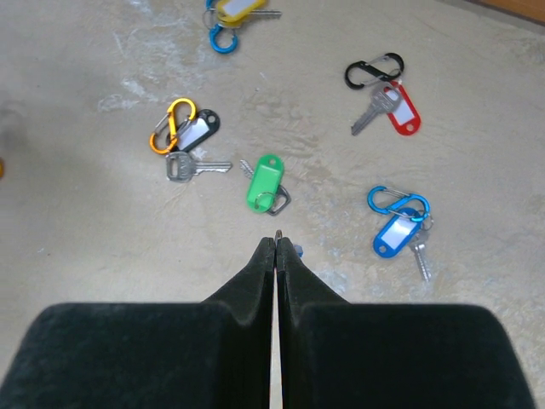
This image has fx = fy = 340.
- Which arrow key, left or right, moves a cursor on this image from the black clip near <381, 76> toward the green-tagged key near <269, 169>?
= left
- If the box drawn around the orange clip near <171, 112> is expanded until it covers the blue clip near <405, 198> too, which vertical edge of the box stays where it was, the left or right one?
= left
- Name the side of the orange clip near <171, 112> where the red clip near <405, 119> is, right or left.
= right
- Someone sees this photo reflected in a mirror. Which half, right or left, should they look at to find the blue clip near <405, 198>?
= left
- If I'm facing the camera, should I look to my left or right of the green-tagged key near <269, 169> to find the red clip near <405, 119>?
= left
